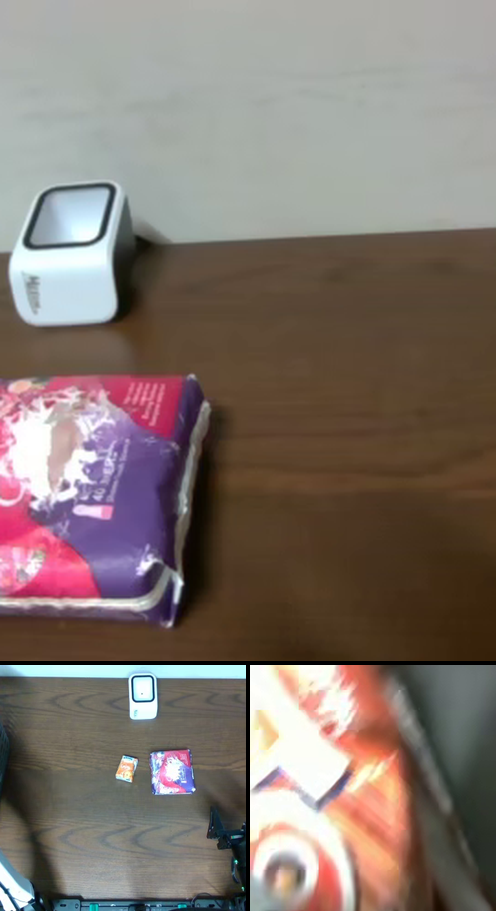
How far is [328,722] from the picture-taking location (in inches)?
2.78

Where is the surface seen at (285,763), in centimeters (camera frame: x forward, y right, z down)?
(7.1, -1.5, -0.4)

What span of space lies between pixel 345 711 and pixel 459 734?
0.04 metres

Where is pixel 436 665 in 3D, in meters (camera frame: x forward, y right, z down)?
(0.105, 0.017, -0.032)

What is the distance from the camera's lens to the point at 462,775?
106 mm

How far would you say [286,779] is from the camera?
71 millimetres

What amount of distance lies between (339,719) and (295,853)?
2.4 centimetres

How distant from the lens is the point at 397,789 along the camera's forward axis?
69 millimetres

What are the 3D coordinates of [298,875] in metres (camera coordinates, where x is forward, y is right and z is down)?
(0.071, -0.013, 0.015)

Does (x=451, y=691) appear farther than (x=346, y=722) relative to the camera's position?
Yes

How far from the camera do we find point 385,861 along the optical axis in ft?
0.22

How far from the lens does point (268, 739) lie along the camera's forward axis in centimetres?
7.2

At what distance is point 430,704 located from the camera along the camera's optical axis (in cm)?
10.5

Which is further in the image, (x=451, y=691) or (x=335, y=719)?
(x=451, y=691)

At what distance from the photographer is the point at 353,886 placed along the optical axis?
68mm

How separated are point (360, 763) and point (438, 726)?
0.140 feet

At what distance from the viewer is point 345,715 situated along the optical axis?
0.235 feet
